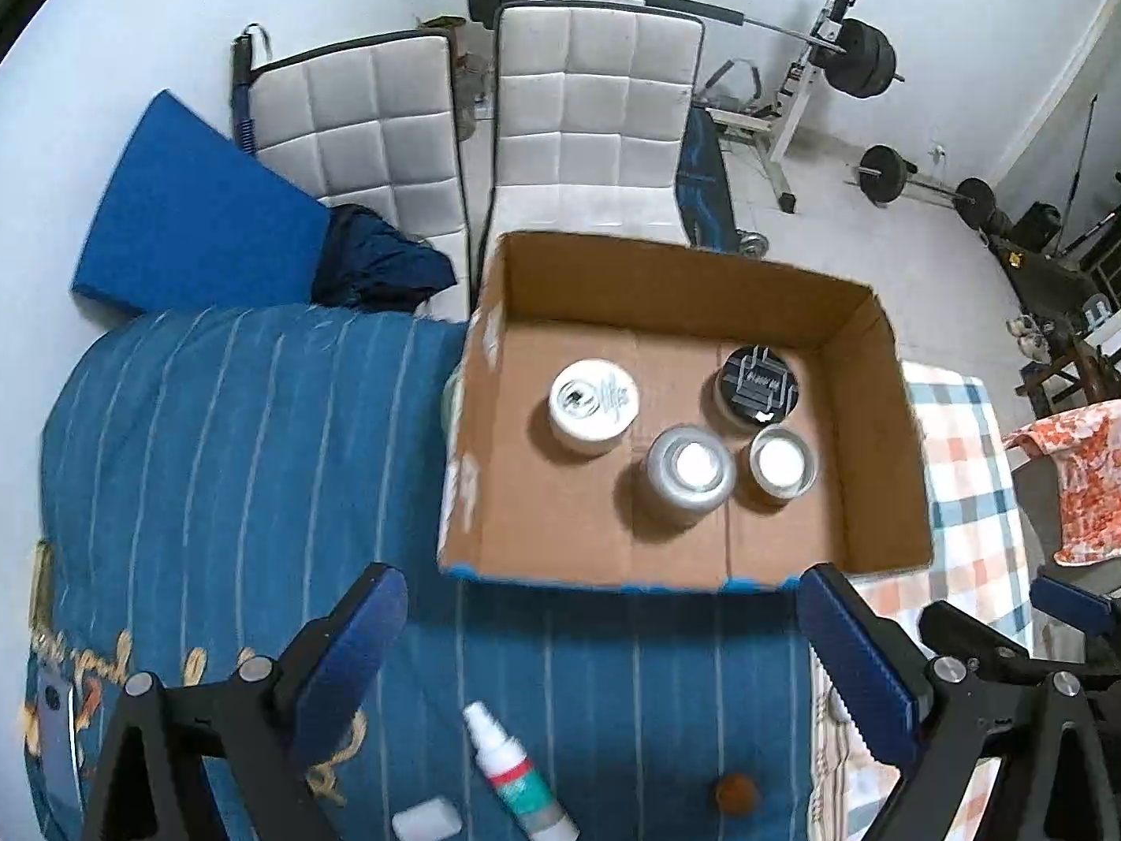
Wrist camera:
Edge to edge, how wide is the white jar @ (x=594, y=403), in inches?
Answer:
2.8
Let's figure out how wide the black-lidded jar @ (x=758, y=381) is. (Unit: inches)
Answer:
2.9
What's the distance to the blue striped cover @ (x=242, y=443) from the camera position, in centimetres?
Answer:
34.2
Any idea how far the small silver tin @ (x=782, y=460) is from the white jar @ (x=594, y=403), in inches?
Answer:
6.5
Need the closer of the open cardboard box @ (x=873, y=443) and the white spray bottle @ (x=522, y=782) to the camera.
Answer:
white spray bottle
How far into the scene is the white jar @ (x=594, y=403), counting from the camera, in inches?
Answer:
14.6
